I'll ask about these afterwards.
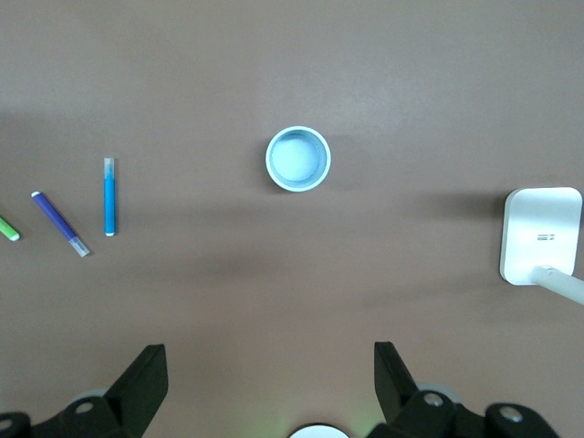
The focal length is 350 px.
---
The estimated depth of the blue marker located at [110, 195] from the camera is 589 mm.
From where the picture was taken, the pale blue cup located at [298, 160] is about 576 mm away.
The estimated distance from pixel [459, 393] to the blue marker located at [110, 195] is 730 mm.
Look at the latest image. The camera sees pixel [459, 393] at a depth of 667 mm.
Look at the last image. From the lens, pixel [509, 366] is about 655 mm away.
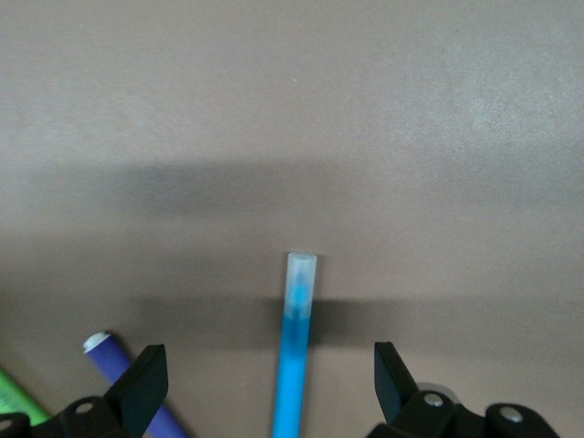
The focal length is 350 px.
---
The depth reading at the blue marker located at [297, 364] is 202 mm.
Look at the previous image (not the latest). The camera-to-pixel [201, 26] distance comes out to 544 mm.
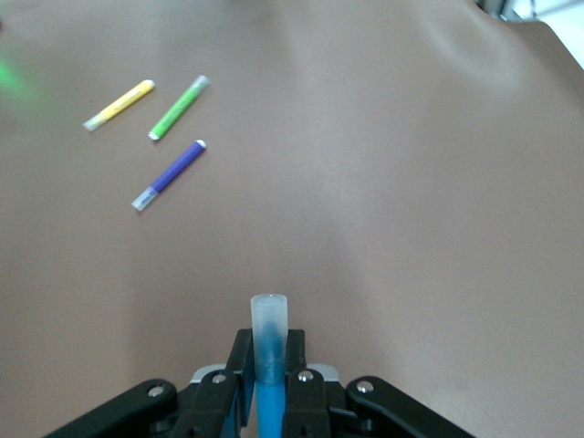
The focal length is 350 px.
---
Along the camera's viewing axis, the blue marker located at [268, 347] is 150 mm out.
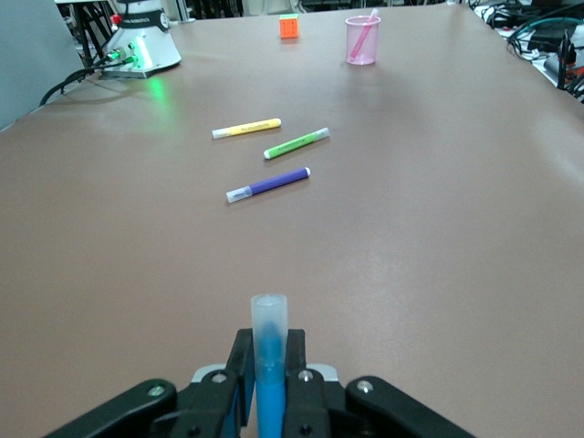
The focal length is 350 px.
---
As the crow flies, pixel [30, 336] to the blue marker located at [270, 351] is 345 mm.
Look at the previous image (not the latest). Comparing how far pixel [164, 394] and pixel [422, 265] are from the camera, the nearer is pixel [164, 394].
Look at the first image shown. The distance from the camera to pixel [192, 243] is 613 mm.
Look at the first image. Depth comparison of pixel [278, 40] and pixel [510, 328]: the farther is pixel [510, 328].
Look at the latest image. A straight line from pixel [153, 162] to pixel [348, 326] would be 452 mm long.
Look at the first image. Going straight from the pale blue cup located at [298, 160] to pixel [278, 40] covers 187 mm.
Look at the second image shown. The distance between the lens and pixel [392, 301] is 197 mm.
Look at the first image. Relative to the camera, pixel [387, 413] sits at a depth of 129 mm.
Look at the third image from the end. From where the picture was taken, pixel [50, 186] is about 210 mm away.
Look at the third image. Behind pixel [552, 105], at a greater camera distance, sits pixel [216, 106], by 127 mm.
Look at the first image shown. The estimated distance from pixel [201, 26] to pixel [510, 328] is 742 mm.
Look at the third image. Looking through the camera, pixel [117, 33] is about 701 mm away.
